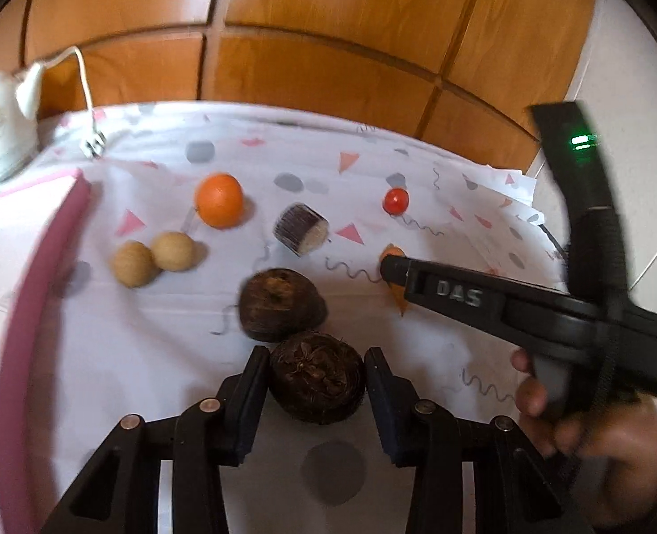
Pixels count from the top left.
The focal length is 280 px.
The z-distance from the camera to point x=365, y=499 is 9.2 cm.
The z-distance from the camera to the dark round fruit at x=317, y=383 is 9.1 cm.
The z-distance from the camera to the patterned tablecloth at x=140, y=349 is 11.3 cm.
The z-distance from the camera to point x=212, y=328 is 13.7 cm.
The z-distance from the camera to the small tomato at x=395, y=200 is 27.6 cm.
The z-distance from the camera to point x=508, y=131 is 47.3 cm.
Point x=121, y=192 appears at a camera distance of 18.3 cm.
